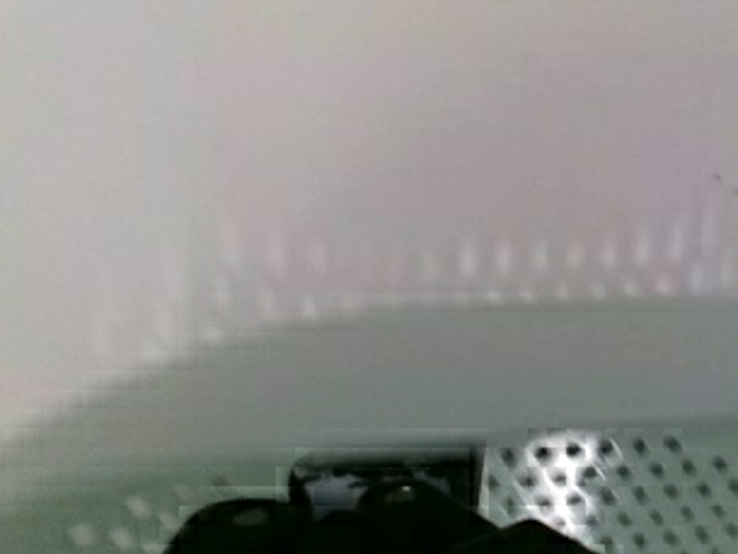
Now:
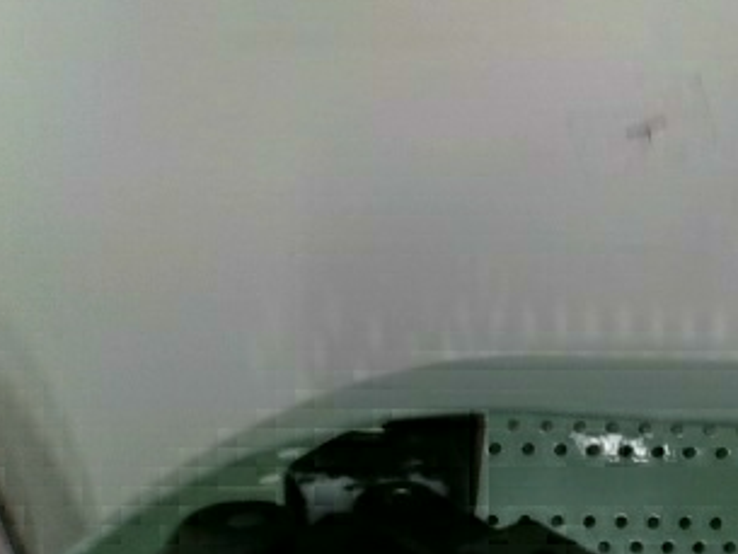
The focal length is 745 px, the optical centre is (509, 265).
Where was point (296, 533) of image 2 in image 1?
on the gripper
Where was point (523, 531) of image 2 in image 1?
on the gripper
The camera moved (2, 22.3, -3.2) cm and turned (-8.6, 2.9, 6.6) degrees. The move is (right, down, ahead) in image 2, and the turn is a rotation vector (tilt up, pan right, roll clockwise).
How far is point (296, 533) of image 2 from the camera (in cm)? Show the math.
Match in image 1: it moves with the camera, so can't triangulate
Depth ≈ 9.5 cm
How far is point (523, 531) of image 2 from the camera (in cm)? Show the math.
Match in image 1: it moves with the camera, so can't triangulate
Depth ≈ 8.6 cm
